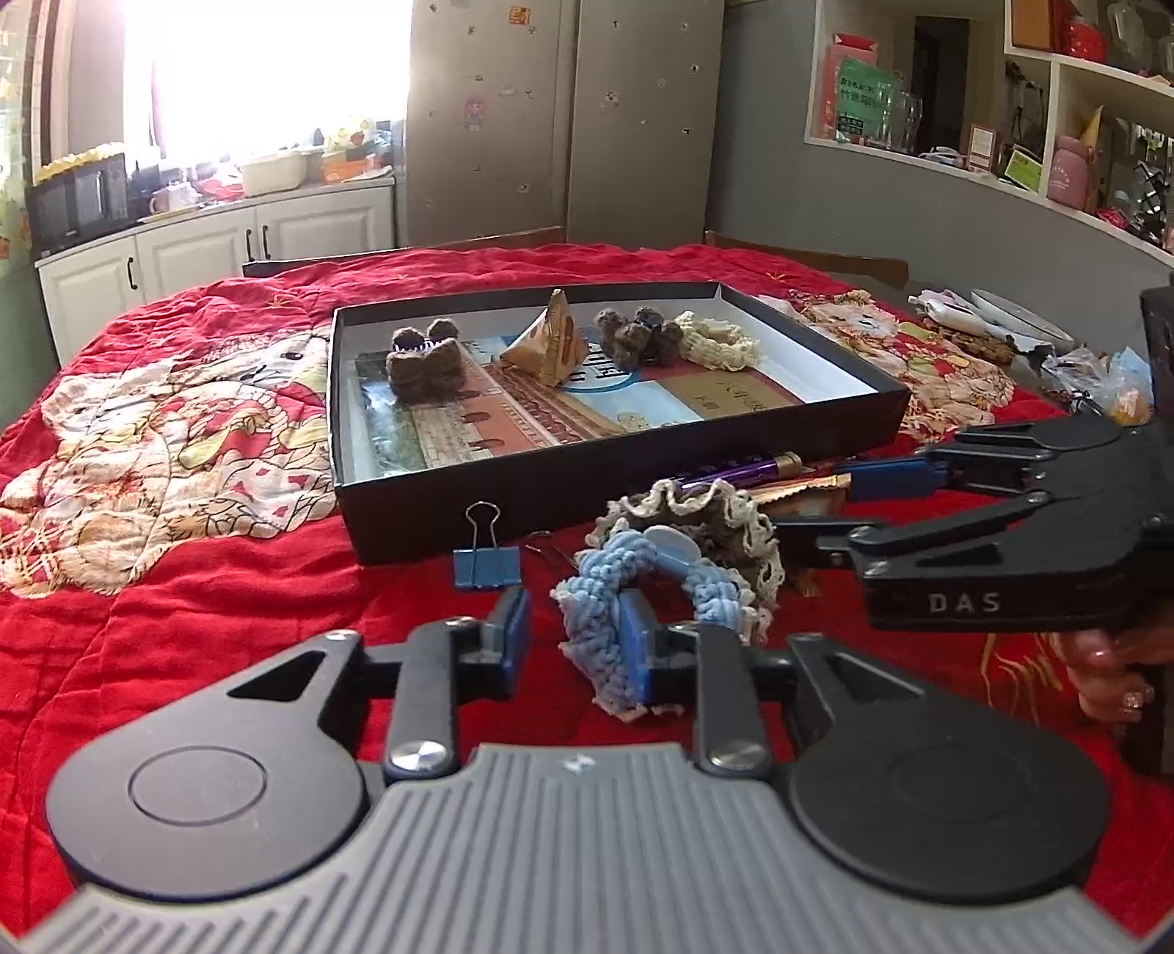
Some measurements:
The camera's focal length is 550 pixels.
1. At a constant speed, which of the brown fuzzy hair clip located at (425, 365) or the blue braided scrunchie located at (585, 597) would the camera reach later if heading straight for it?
the brown fuzzy hair clip
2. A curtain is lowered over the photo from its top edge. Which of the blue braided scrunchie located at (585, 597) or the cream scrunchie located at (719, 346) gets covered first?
the cream scrunchie
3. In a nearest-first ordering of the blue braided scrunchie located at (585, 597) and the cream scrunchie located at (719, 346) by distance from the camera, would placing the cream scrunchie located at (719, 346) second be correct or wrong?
correct
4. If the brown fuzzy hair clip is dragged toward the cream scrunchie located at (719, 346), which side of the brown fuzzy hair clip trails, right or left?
left
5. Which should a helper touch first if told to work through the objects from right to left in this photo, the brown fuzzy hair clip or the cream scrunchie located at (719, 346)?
the cream scrunchie
